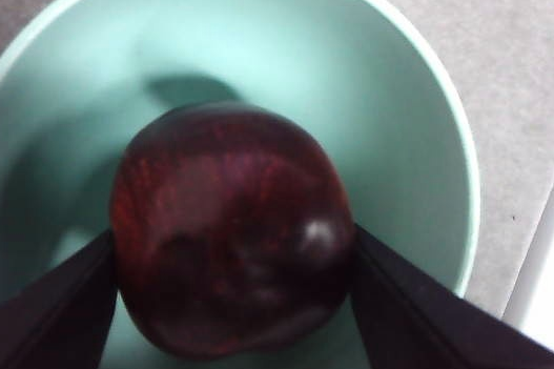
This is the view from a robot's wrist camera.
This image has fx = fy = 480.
Q1. Does the dark maroon plum surpass 0.1 metres in width? (Y/N)
A1. N.

Q2. Let me check the distance from the dark maroon plum seen at x=230, y=216 to the teal bowl seen at x=265, y=26. Use meters.
A2. 0.062 metres.

Q3. Is it the teal bowl or the dark maroon plum that's closer to the camera?
A3. The dark maroon plum.

